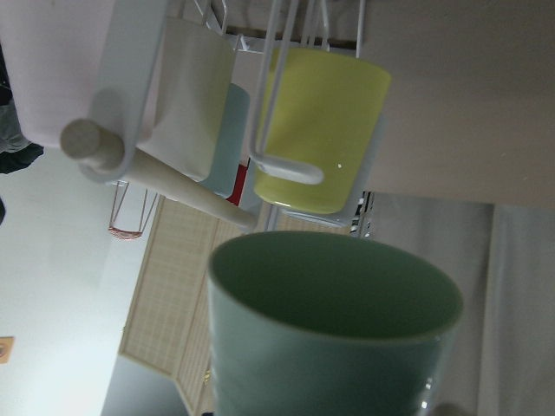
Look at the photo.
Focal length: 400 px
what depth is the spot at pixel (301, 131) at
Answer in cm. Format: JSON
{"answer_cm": 22.6}
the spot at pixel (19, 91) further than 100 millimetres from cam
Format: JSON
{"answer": true}
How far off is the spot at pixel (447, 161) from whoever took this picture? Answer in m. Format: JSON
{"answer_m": 0.604}
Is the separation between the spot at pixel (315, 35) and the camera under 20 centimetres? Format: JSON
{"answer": false}
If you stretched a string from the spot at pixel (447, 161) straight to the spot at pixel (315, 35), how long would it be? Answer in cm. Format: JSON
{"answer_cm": 35.1}
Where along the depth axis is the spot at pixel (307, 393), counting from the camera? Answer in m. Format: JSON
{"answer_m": 0.094}
